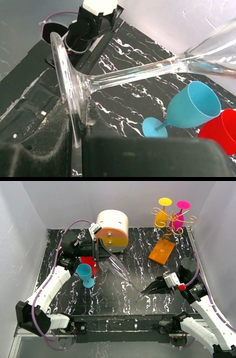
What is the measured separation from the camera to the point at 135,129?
1.872 ft

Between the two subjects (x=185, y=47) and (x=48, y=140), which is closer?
(x=48, y=140)

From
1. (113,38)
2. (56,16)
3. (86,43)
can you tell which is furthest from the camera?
(113,38)

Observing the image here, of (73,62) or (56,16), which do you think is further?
(56,16)

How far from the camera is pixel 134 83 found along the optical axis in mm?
656

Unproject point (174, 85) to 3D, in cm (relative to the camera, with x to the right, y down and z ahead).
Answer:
(17.1, -0.8, 73.9)

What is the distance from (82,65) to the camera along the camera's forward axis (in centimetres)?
59.8

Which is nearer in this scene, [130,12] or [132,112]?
[132,112]

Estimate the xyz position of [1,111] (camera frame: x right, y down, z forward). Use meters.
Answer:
(-0.224, 0.044, 0.427)

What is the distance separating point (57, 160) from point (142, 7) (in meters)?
0.806

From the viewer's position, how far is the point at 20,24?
56.7cm

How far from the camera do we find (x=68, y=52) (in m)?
0.579

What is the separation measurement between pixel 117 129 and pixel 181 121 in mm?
143

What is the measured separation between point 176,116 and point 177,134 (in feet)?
0.492

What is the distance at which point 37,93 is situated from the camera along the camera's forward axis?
49.0cm

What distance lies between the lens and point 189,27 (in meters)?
0.798

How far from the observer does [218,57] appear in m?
0.164

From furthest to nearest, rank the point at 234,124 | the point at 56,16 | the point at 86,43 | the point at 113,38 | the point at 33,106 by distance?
the point at 113,38, the point at 56,16, the point at 86,43, the point at 234,124, the point at 33,106

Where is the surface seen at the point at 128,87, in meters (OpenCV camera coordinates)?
(0.026, -0.003, 0.636)

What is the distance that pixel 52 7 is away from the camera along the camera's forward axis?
66.5 centimetres

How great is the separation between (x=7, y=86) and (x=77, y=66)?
7.25 inches

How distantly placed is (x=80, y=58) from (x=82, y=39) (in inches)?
2.62

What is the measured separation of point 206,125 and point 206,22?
1.328 feet
